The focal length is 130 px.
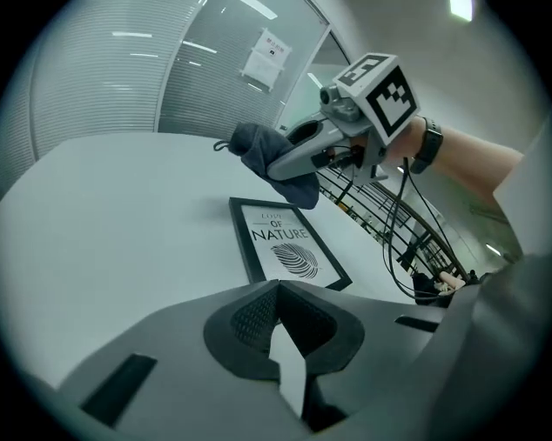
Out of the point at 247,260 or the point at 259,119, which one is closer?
the point at 247,260

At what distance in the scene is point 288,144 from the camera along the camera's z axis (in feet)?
0.475

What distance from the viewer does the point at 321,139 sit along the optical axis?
12.2 cm

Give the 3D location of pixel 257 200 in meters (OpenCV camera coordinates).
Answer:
(-0.036, -0.039, 0.252)

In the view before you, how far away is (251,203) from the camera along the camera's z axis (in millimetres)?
236

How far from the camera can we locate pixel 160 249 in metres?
0.111

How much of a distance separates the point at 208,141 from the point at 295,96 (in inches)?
68.33

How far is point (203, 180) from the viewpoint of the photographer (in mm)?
242

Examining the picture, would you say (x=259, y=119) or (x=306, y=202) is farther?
(x=259, y=119)

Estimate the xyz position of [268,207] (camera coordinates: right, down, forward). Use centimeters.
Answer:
(-1.4, -2.6, 25.6)

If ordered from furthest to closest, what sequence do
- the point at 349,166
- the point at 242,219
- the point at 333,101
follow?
1. the point at 242,219
2. the point at 349,166
3. the point at 333,101

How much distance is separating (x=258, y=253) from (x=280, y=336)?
9.4cm

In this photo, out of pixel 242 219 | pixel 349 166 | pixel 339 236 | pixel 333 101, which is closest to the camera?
pixel 333 101

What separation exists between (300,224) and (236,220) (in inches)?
5.07

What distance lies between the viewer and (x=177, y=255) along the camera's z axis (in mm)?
116

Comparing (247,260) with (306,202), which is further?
(306,202)

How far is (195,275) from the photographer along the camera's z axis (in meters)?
0.111

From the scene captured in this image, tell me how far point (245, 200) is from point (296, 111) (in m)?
2.086

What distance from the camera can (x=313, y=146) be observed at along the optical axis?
125 millimetres

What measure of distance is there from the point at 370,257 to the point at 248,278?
328 mm

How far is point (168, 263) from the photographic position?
10.6 cm

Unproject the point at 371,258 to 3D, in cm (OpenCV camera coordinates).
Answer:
(25.3, 10.3, 29.9)

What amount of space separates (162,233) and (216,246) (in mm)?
66
